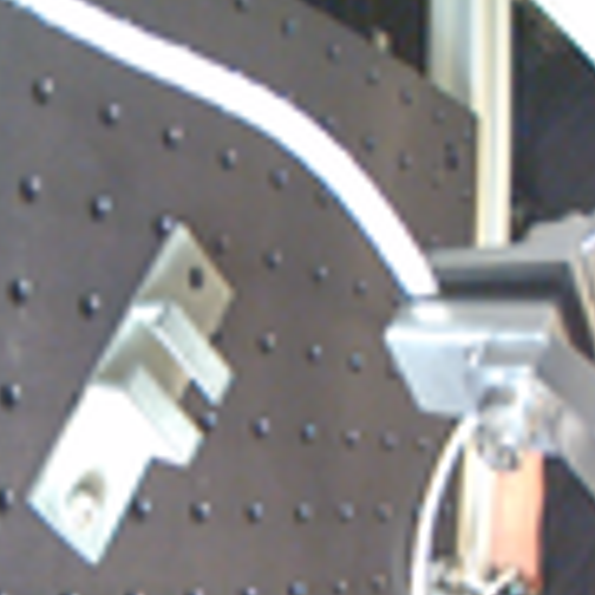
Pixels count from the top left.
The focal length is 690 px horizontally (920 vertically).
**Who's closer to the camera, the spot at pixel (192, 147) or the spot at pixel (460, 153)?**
The spot at pixel (192, 147) is closest.

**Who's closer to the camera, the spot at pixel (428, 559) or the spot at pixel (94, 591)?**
The spot at pixel (94, 591) is closest.

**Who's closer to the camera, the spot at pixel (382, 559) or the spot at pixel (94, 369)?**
The spot at pixel (94, 369) is closest.

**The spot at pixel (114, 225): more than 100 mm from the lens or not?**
yep

